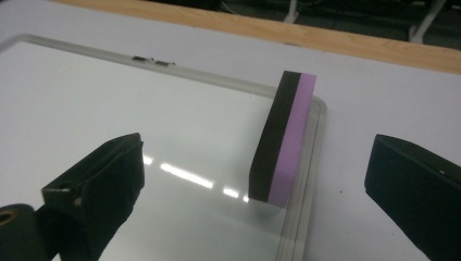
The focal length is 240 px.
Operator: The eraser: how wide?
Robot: 2.7 centimetres
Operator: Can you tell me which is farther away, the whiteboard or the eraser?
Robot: The whiteboard
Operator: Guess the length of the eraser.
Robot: 11.0 centimetres
